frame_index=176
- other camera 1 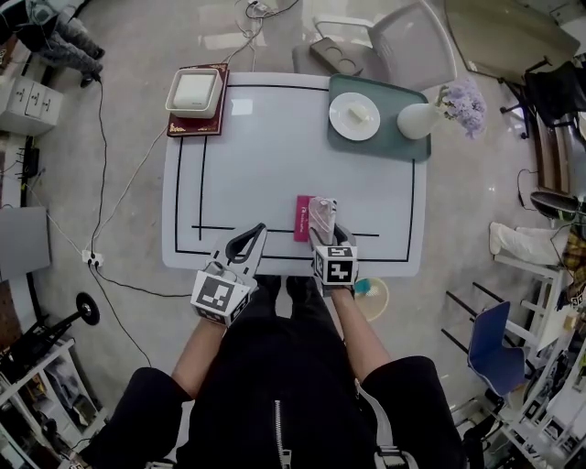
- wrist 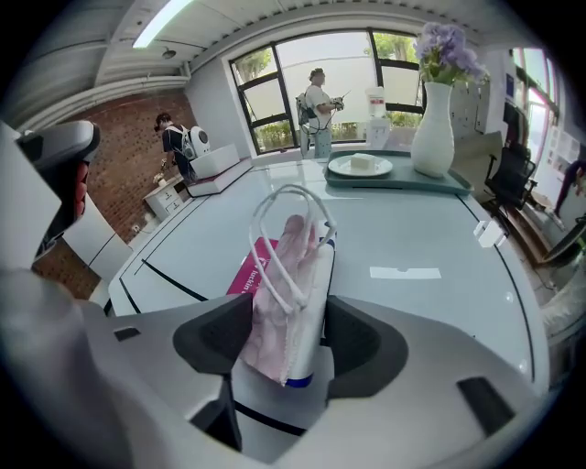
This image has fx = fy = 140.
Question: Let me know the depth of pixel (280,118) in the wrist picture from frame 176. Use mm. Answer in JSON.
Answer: {"answer_mm": 2372}

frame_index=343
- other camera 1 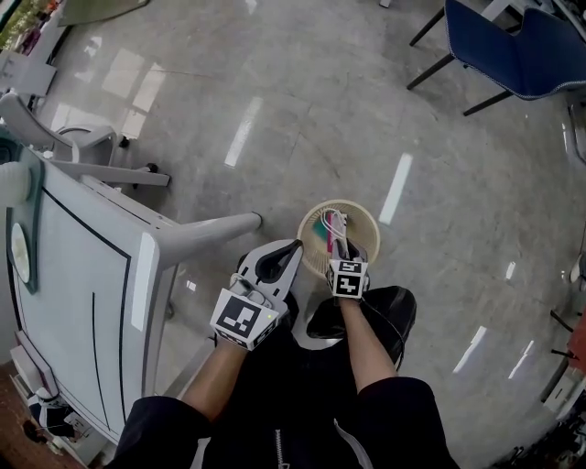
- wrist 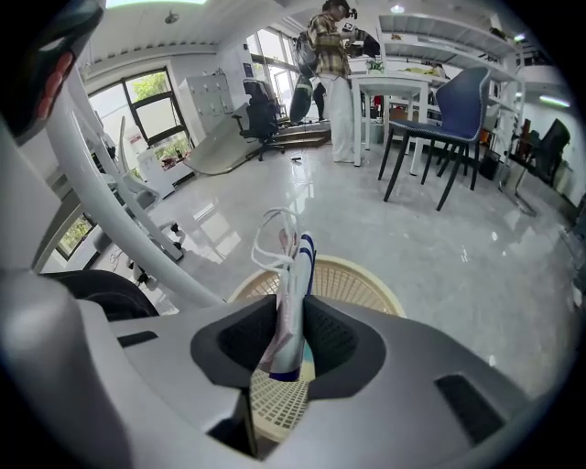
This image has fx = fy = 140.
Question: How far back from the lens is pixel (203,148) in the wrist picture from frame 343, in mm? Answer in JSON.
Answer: {"answer_mm": 2074}

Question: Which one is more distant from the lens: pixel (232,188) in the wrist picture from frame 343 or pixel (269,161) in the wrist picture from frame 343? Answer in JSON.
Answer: {"answer": "pixel (269,161) in the wrist picture from frame 343"}

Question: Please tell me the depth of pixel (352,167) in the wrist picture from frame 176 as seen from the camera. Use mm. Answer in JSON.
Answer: {"answer_mm": 306}

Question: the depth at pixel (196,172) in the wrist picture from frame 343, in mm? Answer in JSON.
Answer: {"answer_mm": 2558}

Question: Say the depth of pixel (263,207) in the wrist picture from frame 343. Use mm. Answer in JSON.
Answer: {"answer_mm": 926}

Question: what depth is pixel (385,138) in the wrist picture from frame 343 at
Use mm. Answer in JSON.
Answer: {"answer_mm": 1479}

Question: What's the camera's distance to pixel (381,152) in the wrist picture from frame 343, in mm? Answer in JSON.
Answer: {"answer_mm": 1409}

